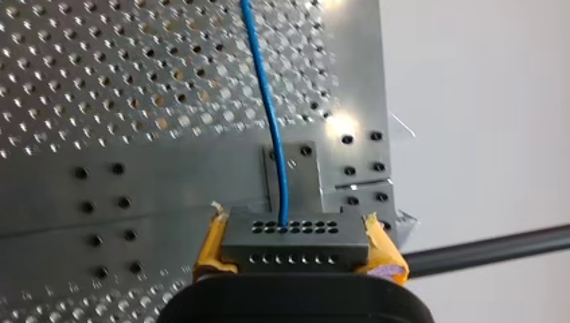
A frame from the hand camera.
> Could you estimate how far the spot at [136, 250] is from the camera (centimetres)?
The distance from the camera to the spot at [136, 250] is 37.0 cm.
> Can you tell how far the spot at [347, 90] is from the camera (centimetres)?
The camera sees the spot at [347, 90] at a depth of 38.2 cm.
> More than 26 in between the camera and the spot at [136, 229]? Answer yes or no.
no
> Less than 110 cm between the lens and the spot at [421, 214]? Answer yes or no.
yes
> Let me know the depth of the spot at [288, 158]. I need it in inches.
The distance from the camera to the spot at [288, 158] is 14.8 in.
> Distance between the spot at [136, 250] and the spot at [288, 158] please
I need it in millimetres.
A string stretched from the spot at [136, 250] to the spot at [288, 158] would measure 162 mm.
